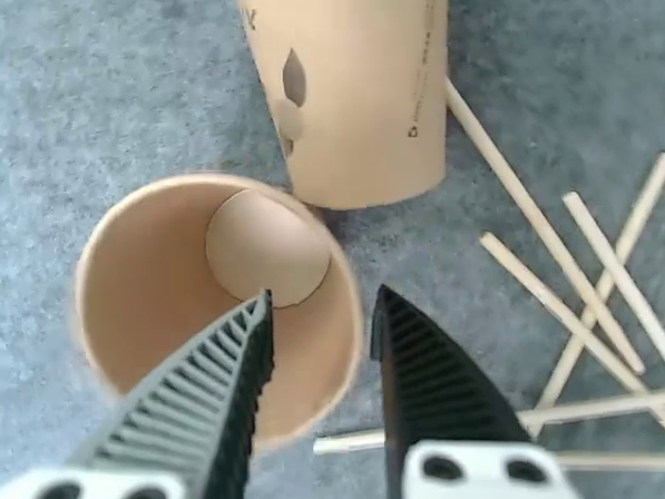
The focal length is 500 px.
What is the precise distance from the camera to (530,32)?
19.2cm

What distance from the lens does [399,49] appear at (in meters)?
0.137

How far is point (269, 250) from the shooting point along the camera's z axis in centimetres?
21.2

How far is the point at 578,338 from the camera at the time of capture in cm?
21.2

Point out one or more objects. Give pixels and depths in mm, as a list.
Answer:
- tipped-over cup (354, 86): 139 mm
- standing paper cup (164, 277): 178 mm

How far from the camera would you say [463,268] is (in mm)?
210

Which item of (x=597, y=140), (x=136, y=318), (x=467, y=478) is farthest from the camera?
(x=597, y=140)

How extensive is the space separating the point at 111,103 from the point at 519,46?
162mm

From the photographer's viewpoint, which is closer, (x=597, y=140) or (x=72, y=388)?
(x=597, y=140)

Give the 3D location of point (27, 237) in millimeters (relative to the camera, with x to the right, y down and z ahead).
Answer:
(-131, -5, 215)

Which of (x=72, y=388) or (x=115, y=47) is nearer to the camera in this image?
(x=115, y=47)

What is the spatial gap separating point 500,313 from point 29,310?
0.669ft

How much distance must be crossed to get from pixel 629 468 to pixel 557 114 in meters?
0.155

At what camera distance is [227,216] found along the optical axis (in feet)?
0.688

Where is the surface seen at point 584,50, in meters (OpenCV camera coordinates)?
(0.096, -0.076, 0.192)

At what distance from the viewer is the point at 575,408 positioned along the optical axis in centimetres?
21.8

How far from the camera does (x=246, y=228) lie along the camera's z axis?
0.690 ft

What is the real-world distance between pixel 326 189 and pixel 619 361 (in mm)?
149
